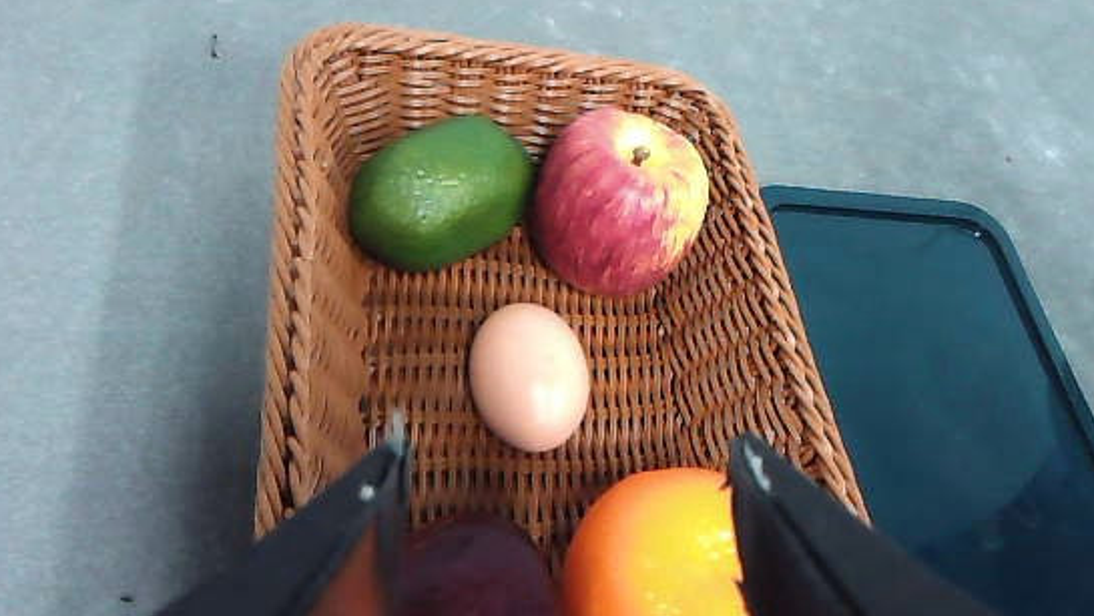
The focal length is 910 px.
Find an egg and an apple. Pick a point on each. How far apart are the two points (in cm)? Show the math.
Egg: at (528, 376), depth ~ 32.7 cm
Apple: at (619, 197), depth ~ 35.1 cm
Offset across the image ~ 7.4 cm
Depth offset = 35.1 - 32.7 = 2.4 cm
Distance = sqrt(offset across the image**2 + depth offset**2) = sqrt(7.4**2 + 2.4**2) = 7.8 cm
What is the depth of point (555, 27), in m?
0.519
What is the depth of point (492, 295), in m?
0.386
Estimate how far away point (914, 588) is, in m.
0.086
